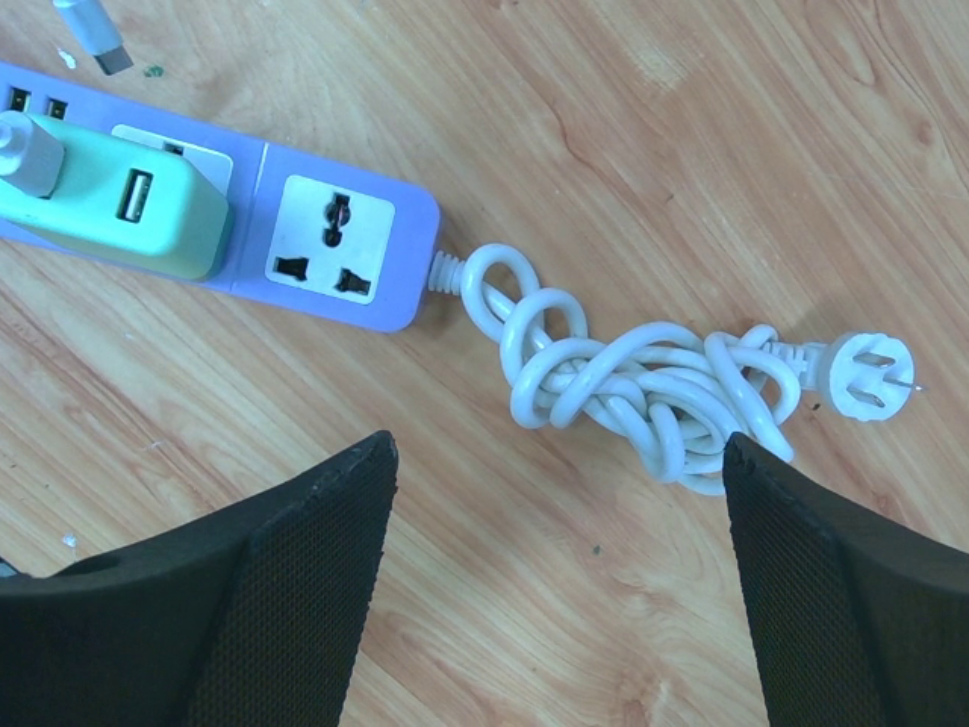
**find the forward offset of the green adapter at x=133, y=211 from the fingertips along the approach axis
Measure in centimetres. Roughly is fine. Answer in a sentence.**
In the gripper's forward direction, the gap from the tips to the green adapter at x=133, y=211 measures 4 cm.

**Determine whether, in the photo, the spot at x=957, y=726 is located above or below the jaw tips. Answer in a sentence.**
The spot at x=957, y=726 appears below the jaw tips in the photo.

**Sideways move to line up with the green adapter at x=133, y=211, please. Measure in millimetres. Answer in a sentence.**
Laterally, the green adapter at x=133, y=211 lies away from the gripper tips by 101 mm to the left.

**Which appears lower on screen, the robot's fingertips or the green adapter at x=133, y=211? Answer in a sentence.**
In the camera image, the robot's fingertips appear lower than the green adapter at x=133, y=211.

